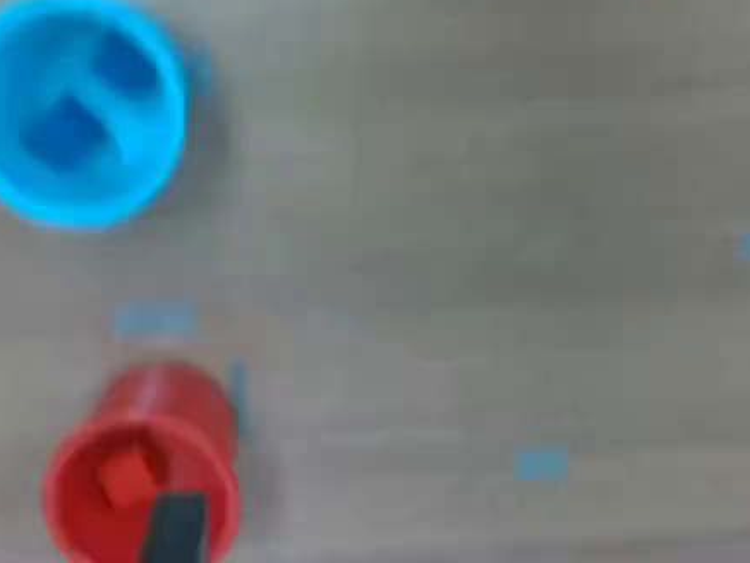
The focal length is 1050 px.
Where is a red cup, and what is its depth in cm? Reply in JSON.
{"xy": [100, 502], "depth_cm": 54.4}
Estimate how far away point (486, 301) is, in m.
0.540
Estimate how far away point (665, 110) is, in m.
0.509
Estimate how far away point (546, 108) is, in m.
0.511
